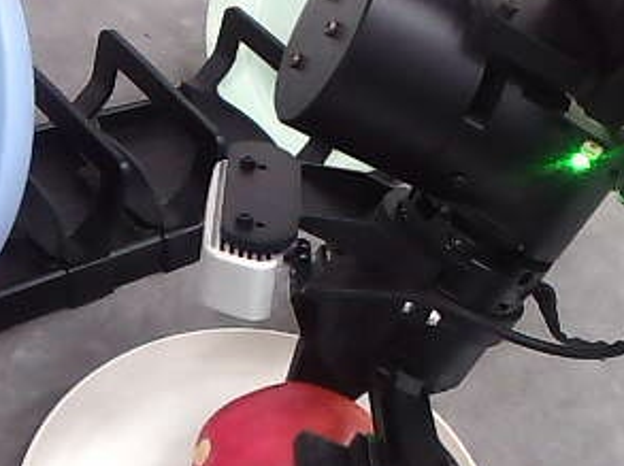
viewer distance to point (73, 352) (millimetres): 471
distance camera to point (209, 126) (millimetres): 500
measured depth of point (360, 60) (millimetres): 278
